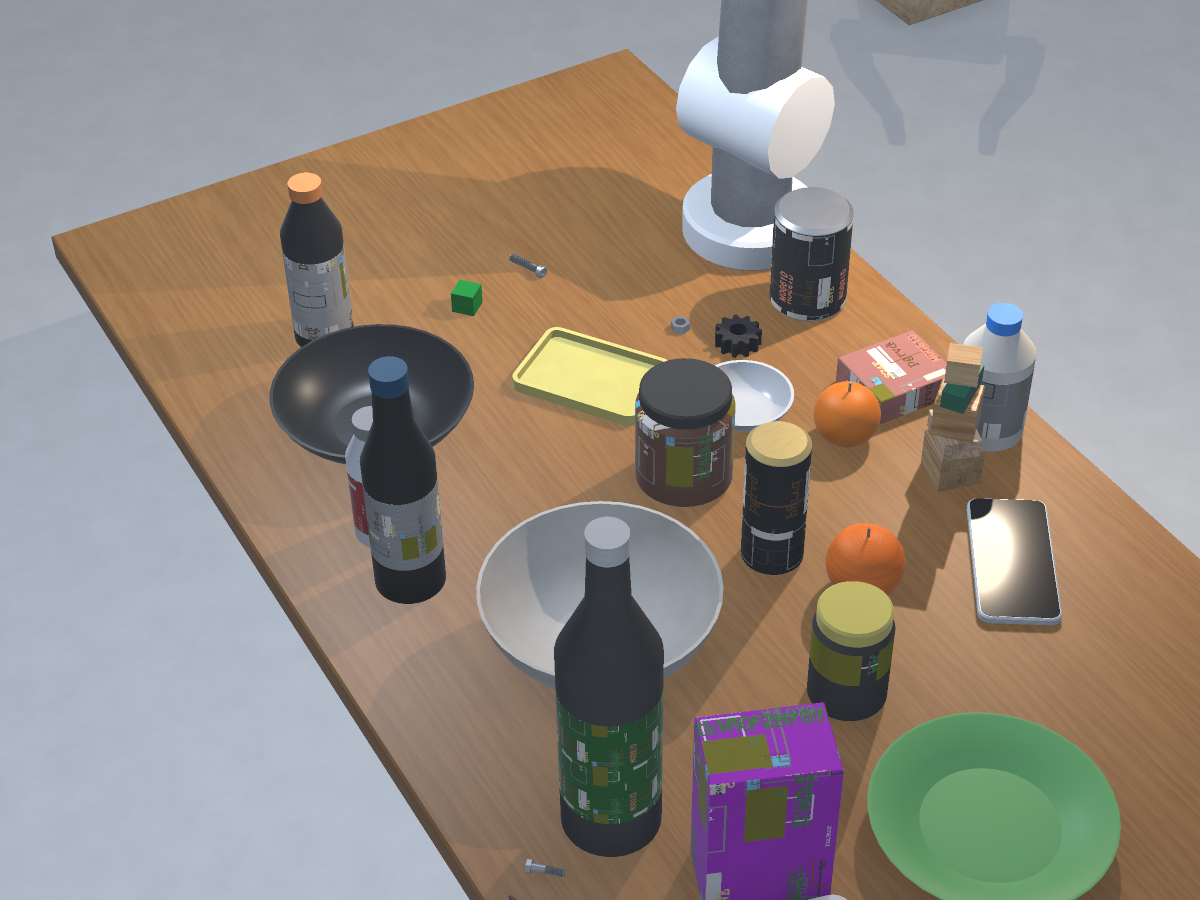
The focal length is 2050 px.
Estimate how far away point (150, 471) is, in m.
2.819
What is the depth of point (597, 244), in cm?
206.4
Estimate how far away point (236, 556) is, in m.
2.697
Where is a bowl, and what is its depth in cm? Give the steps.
Position in the image: (341, 385)
Edge pixels: (271, 410), (471, 371)
Apparent size = √((471 - 271)² + (410 - 371)²) = 204 px
Actual size ≈ 18.3 cm
Distance = focal length × actual size / apparent size = 2050 × 18.3 / 204 = 183.9 cm
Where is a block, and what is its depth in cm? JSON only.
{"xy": [955, 420], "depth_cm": 174.4}
